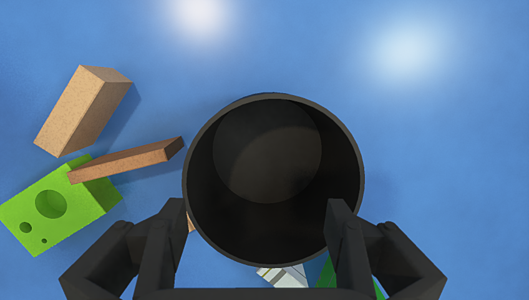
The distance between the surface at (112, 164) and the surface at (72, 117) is 0.041m.
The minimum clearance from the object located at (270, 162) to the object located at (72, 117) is 0.073m.
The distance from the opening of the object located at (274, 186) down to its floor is 0.089m.
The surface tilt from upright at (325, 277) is 0 deg.
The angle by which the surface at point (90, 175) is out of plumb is 90 deg.
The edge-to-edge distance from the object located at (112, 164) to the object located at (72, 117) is 0.012m.
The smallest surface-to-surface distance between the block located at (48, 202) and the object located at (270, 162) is 0.084m.
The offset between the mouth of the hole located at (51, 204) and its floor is 0.014m.
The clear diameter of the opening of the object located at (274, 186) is 0.102m.
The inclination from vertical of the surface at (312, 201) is 3 deg.
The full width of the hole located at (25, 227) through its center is 0.010m.
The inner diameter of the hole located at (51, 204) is 0.025m.
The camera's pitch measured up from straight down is 13 deg.
